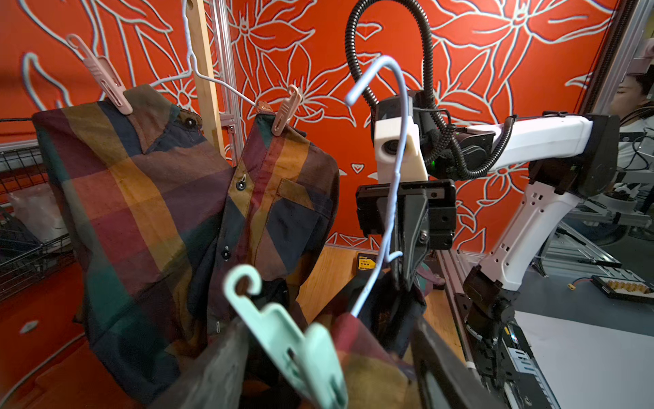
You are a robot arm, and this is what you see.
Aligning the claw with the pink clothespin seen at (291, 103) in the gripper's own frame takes 4.6 centimetres to the left and 6.0 centimetres up.
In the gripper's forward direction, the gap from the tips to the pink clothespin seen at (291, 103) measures 22.3 centimetres.
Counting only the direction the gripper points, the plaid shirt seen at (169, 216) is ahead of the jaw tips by 18.0 centimetres.
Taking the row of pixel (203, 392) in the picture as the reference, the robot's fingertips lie above it.
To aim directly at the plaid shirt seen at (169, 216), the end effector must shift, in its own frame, down.
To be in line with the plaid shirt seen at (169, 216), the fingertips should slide 20.0 centimetres to the left.
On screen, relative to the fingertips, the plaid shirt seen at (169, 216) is higher.
